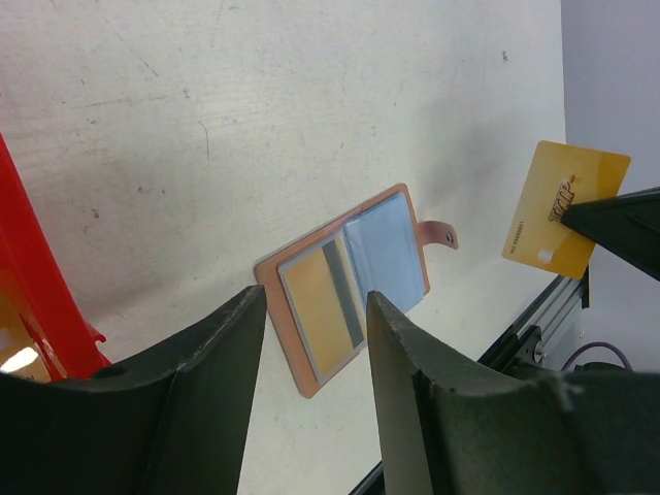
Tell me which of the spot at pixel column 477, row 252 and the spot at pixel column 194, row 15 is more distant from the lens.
spot at pixel column 477, row 252

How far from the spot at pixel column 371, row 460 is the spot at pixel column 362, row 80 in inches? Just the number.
12.0

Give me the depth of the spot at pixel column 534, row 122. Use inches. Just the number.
20.1

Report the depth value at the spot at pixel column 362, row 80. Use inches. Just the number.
11.8

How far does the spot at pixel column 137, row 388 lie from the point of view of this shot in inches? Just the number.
2.3

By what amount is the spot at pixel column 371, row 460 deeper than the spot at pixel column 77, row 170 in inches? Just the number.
6.2

